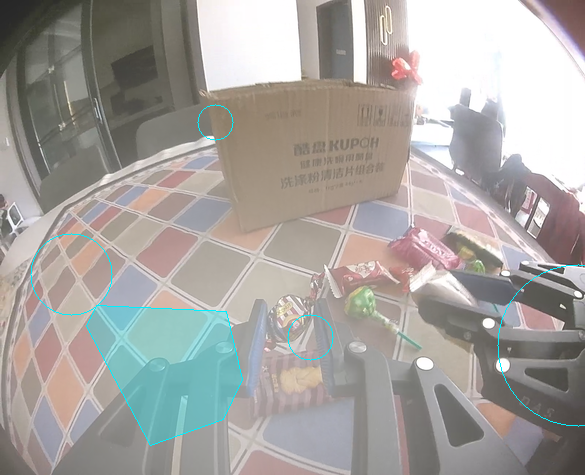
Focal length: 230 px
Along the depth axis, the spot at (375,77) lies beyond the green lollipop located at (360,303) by 170.6 cm.
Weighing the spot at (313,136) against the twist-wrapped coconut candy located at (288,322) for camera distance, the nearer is the twist-wrapped coconut candy located at (288,322).
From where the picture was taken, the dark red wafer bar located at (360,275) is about 17.9 cm away.
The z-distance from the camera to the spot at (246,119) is 16.3 cm.
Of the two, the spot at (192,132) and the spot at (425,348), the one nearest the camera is the spot at (425,348).
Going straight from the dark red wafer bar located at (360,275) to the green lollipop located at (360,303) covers 2.6 cm.
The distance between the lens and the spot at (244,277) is 21.0 cm.
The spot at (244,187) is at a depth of 21.0 cm.
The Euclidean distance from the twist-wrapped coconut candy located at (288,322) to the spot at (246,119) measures 15.8 cm.
